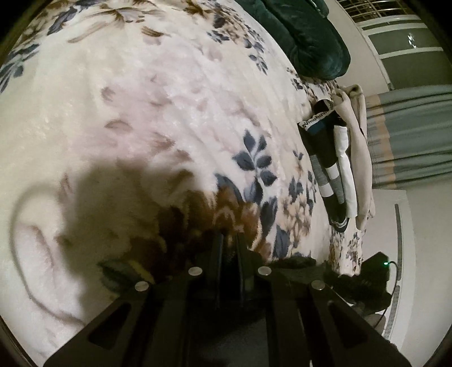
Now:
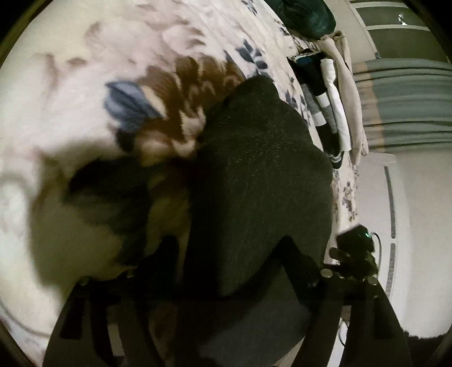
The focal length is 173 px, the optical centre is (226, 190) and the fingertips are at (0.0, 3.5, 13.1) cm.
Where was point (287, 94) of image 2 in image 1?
[291, 183]
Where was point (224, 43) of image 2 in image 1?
[218, 154]
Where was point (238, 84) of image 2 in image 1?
[230, 215]
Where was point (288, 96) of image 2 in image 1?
[292, 185]
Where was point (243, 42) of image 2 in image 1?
[242, 139]
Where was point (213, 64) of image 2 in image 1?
[201, 203]
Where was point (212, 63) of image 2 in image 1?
[200, 202]
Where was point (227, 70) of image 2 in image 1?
[219, 203]
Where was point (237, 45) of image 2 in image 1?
[234, 150]
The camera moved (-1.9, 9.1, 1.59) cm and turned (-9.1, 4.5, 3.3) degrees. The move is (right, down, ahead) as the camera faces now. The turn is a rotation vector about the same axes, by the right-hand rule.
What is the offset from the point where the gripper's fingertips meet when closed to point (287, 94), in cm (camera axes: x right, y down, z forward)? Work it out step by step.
In image 1: (291, 183)
Lens distortion: too large to triangulate
Estimated depth ≈ 21.7 cm
Right of the camera ≈ 9.1 cm
Down from the camera ≈ -14.4 cm
From the fingertips = (right, down, depth) - fingertips = (9.1, -14.4, 21.7) - (0.0, 3.5, 13.1) = (9.1, -17.9, 8.6) cm
Between the fingers? no
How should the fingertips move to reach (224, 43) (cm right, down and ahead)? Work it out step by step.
In image 1: (218, 154)
Lens distortion: too large to triangulate
Estimated depth ≈ 12.3 cm
Right of the camera ≈ -0.2 cm
Down from the camera ≈ -14.3 cm
From the fingertips = (right, down, depth) - fingertips = (-0.2, -14.3, 12.3) - (0.0, 3.5, 13.1) = (-0.2, -17.8, -0.8) cm
Between the fingers? no
